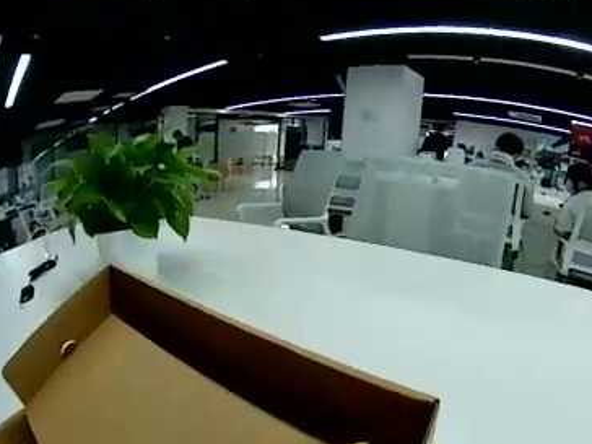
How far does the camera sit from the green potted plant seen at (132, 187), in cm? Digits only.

61

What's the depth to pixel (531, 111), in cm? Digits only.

423

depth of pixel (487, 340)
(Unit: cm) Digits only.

42

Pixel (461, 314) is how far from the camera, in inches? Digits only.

20

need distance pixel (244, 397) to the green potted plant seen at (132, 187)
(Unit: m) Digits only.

0.55

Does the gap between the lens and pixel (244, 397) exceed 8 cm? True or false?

True

